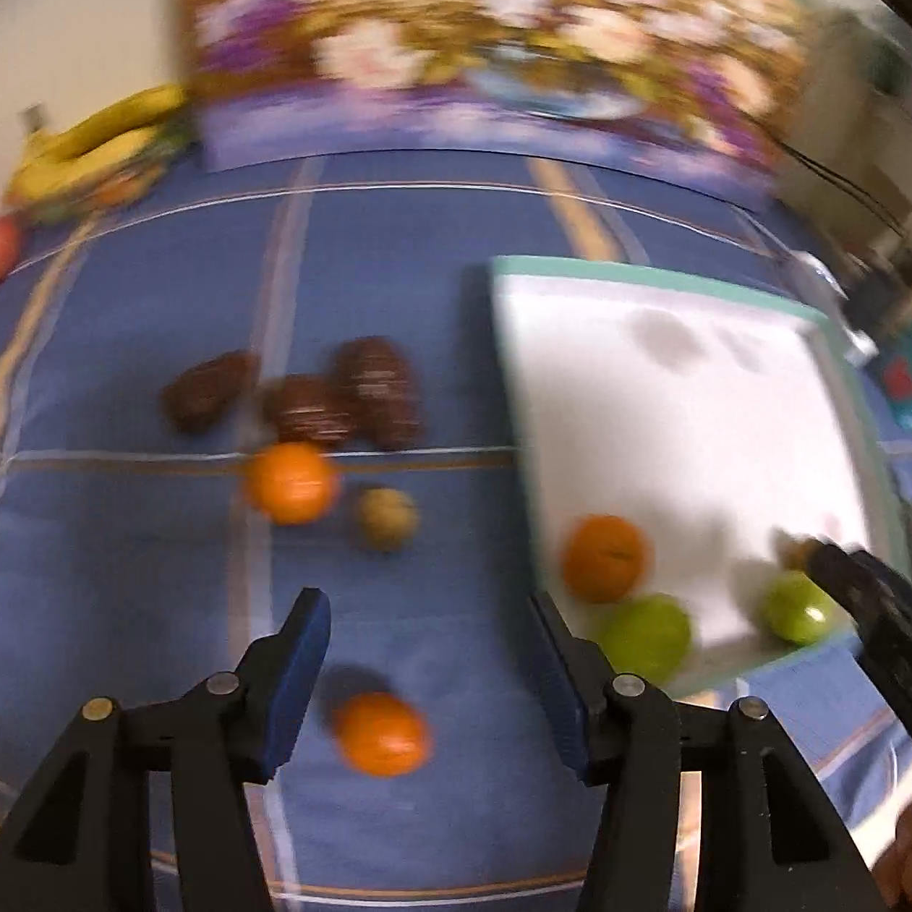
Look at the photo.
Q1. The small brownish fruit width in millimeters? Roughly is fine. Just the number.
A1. 26

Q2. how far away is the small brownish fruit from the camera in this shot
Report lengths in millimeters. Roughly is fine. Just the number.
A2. 182

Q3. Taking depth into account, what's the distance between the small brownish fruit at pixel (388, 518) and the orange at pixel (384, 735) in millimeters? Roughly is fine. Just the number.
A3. 87

